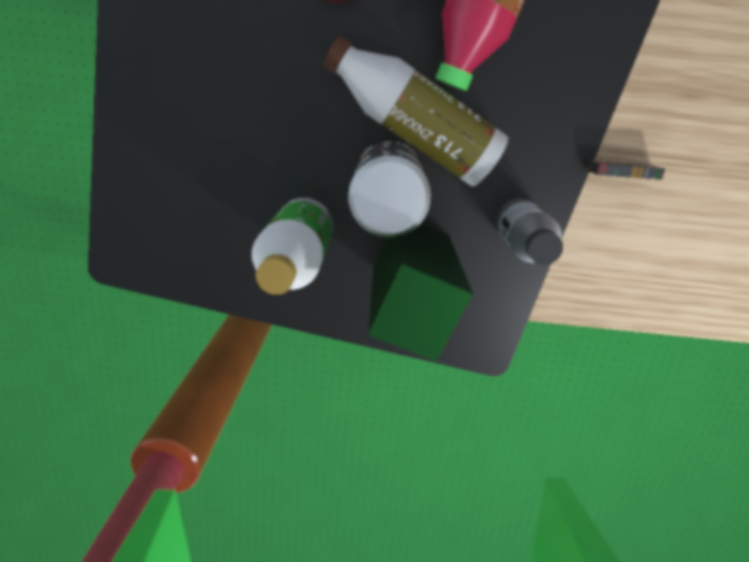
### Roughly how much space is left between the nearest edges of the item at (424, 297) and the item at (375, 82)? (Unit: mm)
60

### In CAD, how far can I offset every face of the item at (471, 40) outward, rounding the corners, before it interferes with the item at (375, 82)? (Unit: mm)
4

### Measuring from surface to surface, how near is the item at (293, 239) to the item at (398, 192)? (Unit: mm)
43

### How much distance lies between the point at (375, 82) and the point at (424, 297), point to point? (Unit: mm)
194

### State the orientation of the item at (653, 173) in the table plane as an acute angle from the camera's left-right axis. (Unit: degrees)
4

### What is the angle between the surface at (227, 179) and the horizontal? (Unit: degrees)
0

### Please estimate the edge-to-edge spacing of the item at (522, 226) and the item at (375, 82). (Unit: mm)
47

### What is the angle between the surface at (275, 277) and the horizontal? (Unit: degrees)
0

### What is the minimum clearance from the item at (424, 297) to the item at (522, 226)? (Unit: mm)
50

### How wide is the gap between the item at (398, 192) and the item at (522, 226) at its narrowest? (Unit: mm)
89

